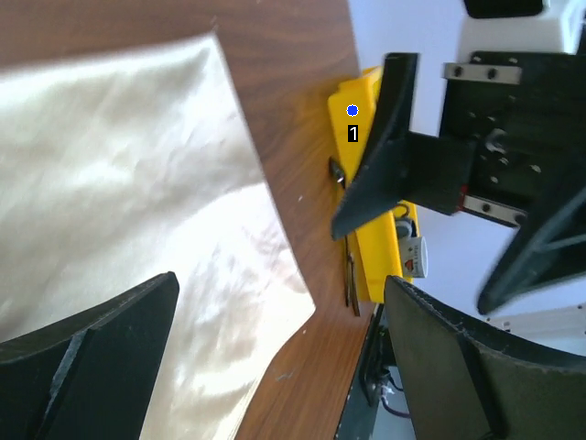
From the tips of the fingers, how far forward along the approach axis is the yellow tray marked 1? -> about 34.3 centimetres
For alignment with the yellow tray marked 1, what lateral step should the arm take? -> right by 8.2 centimetres
